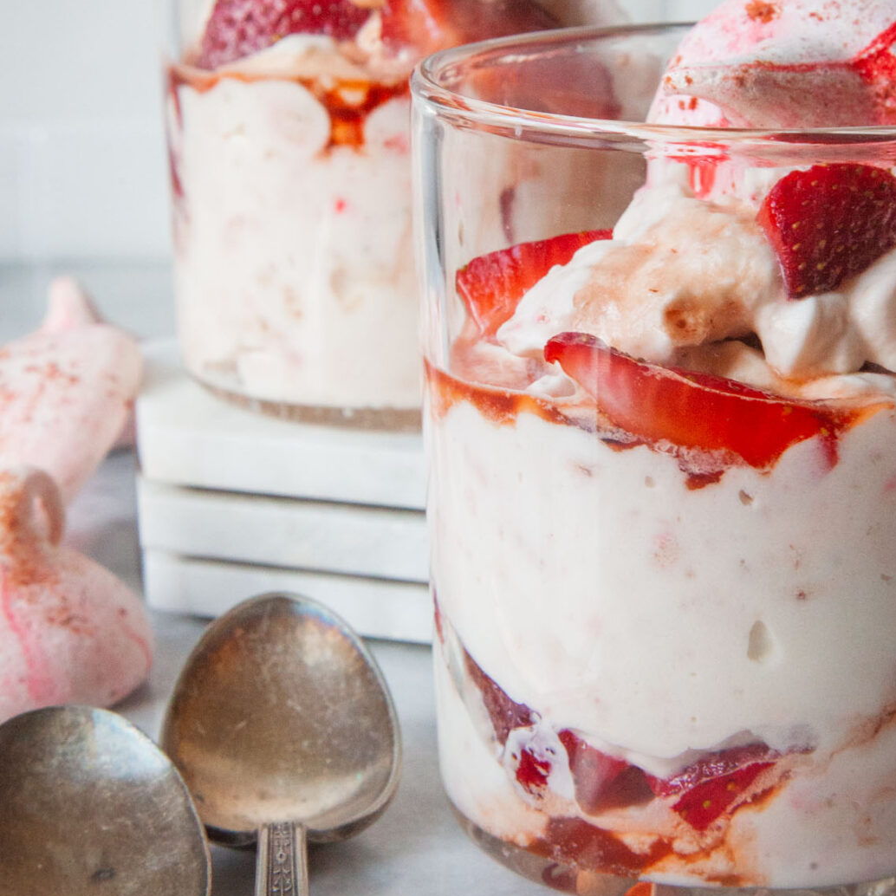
longest dimension the sliced strawberry at (687, 405)
Answer:
35 mm
Can I get the width of the spoon bowl at (282, 724)?
Answer:
31 mm
Is the sliced strawberry at (687, 405) farther from the camera than the marble coaster at (284, 533), or is it the other way around?
Answer:
the marble coaster
